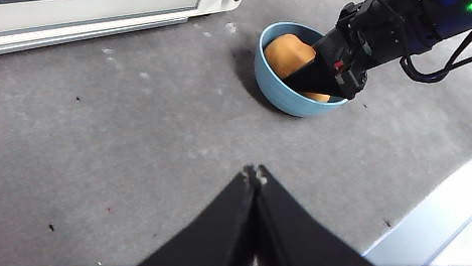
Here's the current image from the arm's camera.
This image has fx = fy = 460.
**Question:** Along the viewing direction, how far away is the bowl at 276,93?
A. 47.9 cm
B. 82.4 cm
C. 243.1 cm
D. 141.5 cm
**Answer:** A.

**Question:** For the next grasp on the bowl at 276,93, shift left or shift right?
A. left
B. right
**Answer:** B.

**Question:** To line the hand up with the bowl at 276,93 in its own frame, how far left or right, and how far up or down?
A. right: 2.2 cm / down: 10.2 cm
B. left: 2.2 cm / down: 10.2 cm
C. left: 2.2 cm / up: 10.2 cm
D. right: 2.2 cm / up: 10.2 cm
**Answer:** A.

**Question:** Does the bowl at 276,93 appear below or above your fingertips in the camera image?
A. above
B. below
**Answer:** A.

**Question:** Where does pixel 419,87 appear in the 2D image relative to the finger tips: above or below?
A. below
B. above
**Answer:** B.

